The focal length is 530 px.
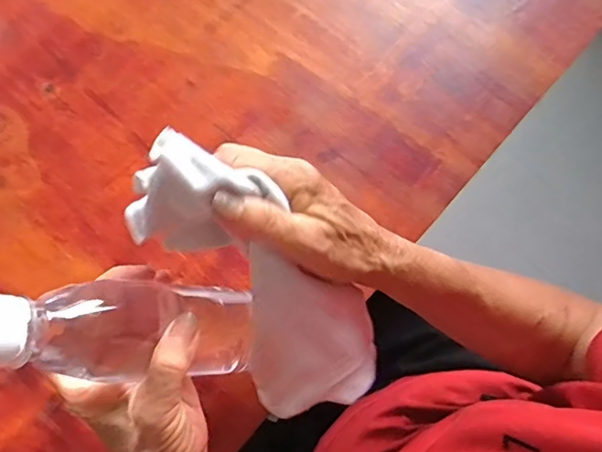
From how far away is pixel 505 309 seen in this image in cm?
34.9

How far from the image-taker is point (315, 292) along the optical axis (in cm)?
30.4

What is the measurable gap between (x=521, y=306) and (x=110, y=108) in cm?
37.4

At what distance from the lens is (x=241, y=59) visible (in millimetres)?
481

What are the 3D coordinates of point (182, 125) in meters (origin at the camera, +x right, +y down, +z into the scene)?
(-0.106, -0.090, 0.471)

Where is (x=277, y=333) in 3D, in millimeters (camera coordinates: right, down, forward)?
(-14, 65, 316)

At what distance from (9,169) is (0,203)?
3.1 centimetres

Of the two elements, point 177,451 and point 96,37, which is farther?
point 96,37

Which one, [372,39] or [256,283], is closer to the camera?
[256,283]

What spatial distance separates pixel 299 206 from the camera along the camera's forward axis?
0.287 metres

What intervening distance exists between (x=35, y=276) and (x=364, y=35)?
359 millimetres

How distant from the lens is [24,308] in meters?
0.241

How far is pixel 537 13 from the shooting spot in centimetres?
49.2

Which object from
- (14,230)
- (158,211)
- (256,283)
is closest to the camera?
(158,211)

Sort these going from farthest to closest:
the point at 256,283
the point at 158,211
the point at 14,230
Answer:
the point at 14,230
the point at 256,283
the point at 158,211

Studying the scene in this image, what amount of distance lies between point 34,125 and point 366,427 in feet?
1.283

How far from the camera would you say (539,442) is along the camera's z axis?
28.5 cm

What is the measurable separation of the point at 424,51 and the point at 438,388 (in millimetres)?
304

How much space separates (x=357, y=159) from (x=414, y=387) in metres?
0.208

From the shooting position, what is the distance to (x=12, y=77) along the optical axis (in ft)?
1.559

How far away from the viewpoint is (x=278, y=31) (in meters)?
0.485

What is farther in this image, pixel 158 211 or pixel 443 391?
pixel 443 391

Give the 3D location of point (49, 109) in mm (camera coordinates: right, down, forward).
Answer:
(-223, -104, 468)
